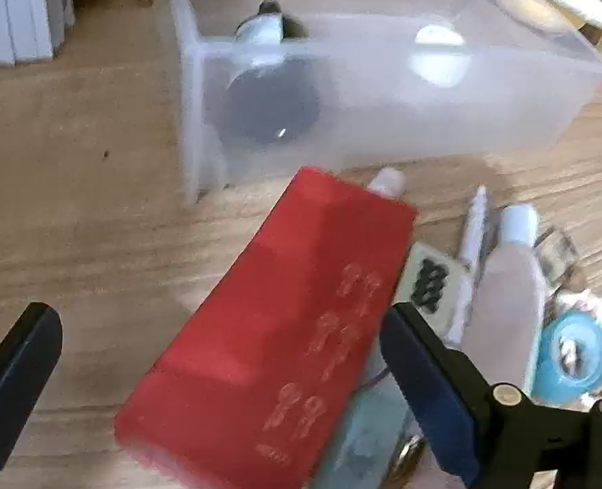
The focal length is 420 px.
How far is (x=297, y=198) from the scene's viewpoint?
16.4 centimetres

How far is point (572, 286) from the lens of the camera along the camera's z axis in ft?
0.64

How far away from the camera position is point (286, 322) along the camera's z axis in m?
0.13

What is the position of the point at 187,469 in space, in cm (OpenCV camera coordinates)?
(-2.8, 6.2, 9.9)

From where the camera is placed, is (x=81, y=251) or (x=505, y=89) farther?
(x=505, y=89)

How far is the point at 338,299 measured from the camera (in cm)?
13.9

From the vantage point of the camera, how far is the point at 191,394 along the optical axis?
0.11 meters

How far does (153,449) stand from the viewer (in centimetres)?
10.1

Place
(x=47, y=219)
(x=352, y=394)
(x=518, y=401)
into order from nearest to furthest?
(x=518, y=401)
(x=352, y=394)
(x=47, y=219)

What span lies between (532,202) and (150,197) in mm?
208

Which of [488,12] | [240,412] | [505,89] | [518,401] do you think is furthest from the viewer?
[488,12]

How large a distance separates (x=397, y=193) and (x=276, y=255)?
0.241 feet

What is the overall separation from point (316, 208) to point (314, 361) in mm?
63

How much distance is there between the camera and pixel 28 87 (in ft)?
0.61

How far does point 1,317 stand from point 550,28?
1.169 feet

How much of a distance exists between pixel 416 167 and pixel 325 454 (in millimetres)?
147

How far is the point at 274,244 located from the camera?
0.15 meters

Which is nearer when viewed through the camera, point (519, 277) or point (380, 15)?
point (519, 277)

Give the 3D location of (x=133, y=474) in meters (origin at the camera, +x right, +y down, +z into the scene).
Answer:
(-0.050, 0.078, 0.115)

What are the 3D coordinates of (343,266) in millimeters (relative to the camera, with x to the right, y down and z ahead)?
(15, 8, 148)

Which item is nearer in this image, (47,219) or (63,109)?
(47,219)

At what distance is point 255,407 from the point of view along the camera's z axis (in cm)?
11.1

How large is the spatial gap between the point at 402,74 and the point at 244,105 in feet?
0.20
